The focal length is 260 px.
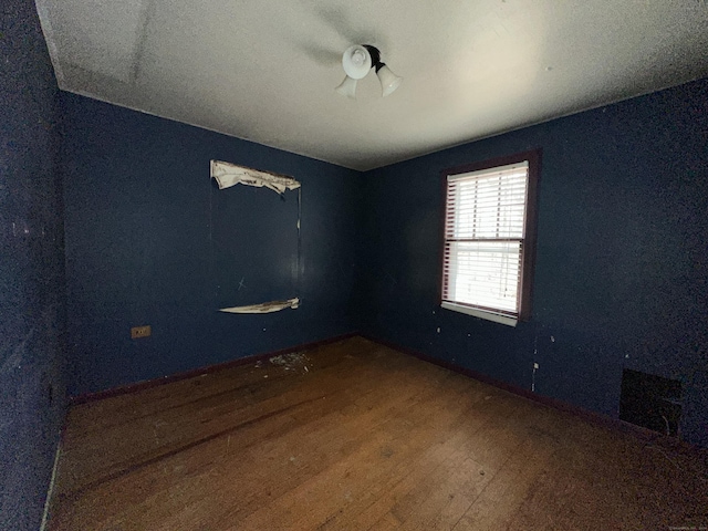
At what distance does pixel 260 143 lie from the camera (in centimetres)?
309

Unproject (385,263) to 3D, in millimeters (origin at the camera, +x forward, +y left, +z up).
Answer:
(3867, -463, 24)

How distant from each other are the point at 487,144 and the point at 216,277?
3.21 meters

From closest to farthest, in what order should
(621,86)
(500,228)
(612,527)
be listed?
(612,527) → (621,86) → (500,228)

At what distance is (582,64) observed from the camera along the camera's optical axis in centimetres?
164

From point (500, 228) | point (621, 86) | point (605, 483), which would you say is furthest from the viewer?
point (500, 228)

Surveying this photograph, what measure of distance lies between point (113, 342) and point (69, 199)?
1.23m

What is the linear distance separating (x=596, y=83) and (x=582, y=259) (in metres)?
1.29

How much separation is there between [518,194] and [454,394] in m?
2.02

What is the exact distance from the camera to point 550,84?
6.08ft

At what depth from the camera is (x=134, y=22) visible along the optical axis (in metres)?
1.40

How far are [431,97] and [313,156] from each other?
188 centimetres

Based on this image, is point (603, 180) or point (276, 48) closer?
point (276, 48)

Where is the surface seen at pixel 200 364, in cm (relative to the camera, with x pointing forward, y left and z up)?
(279, 162, -105)

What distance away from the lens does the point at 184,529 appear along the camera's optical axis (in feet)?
4.04

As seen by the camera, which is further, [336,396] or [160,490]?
[336,396]

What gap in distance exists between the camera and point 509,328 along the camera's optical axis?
2.61 m

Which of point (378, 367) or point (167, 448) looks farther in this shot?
point (378, 367)

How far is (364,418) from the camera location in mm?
2115

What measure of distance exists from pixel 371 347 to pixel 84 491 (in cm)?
287

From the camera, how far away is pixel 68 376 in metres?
2.08

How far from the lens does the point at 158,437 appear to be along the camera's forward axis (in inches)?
72.4

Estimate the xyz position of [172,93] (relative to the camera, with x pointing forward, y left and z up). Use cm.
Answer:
(208, 144, 136)
